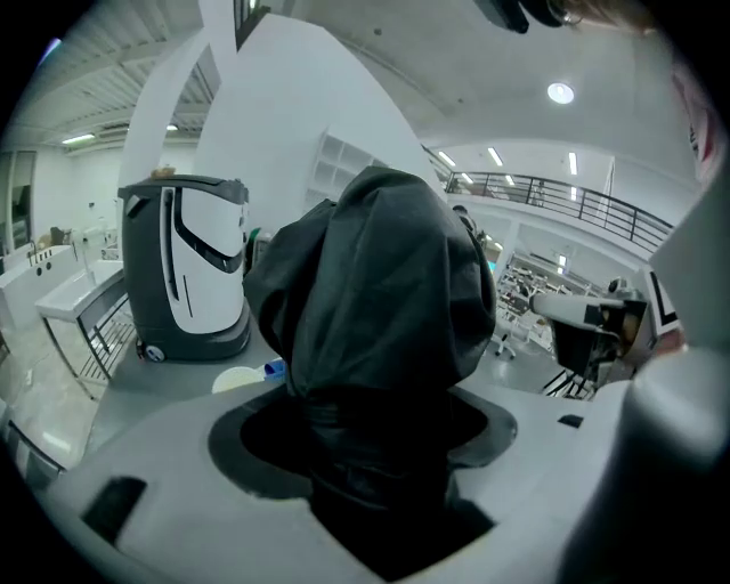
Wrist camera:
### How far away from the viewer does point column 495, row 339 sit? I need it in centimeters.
215.4

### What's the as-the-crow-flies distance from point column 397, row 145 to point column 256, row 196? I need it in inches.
81.6

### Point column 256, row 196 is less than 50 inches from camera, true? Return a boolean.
False

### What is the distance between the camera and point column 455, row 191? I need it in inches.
196.1

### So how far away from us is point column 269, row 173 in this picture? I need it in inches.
62.5

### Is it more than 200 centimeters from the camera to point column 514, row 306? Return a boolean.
True

